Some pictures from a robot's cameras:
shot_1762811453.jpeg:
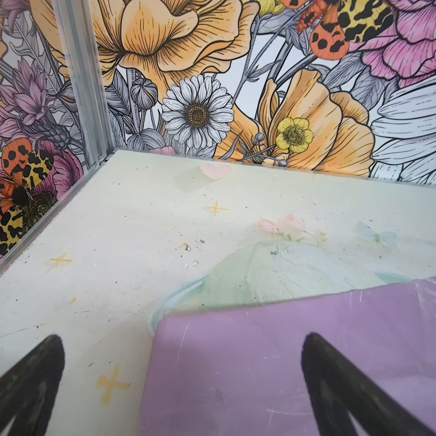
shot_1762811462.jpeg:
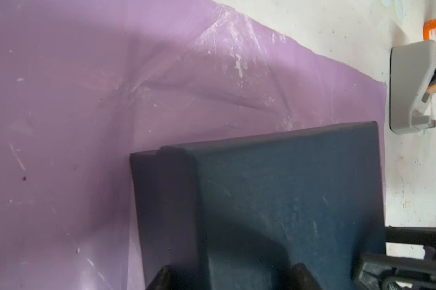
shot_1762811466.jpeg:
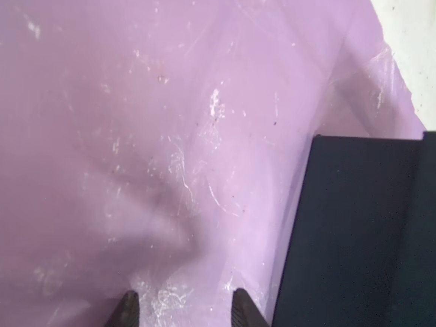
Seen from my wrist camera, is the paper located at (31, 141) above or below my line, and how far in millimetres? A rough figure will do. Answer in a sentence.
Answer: Aligning the fingers with the paper located at (31, 141), as seen in the wrist camera, takes a vertical move of 60 millimetres up.
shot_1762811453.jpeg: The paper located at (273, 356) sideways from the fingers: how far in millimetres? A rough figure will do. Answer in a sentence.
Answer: Compared with the fingertips, the paper located at (273, 356) sits off to the side by 72 millimetres right.
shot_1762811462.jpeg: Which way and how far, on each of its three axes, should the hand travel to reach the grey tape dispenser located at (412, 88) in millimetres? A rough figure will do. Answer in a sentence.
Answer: The three-part move needed to put the fingertips on the grey tape dispenser located at (412, 88) is 250 millimetres right, 7 millimetres up and 260 millimetres forward.
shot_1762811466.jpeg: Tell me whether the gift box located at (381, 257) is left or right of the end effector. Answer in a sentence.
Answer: The gift box located at (381, 257) lies to the gripper's right.
